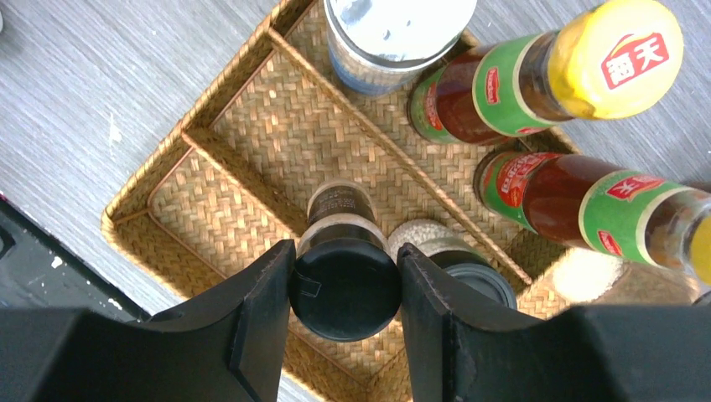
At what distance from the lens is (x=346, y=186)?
8.31 inches

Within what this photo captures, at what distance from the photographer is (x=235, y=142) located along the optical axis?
0.935 feet

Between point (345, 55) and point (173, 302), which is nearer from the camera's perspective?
point (345, 55)

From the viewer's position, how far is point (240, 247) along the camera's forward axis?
30.1 centimetres

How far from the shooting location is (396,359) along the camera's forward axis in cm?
32.3

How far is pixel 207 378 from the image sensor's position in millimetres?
61

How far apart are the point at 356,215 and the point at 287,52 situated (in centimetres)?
13.0

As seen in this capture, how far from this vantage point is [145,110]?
28.0 centimetres

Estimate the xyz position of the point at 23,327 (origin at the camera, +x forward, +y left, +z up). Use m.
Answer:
(0.033, 0.030, -0.011)

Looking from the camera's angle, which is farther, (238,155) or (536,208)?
(238,155)

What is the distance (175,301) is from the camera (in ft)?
1.016

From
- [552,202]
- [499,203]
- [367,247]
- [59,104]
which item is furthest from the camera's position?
[59,104]

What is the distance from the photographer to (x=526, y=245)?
29.0 cm

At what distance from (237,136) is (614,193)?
9.68 inches

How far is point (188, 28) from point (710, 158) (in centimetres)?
43.8

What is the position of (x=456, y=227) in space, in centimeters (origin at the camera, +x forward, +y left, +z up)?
(30.6, -8.9, -1.8)

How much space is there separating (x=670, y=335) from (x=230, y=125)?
0.288 m
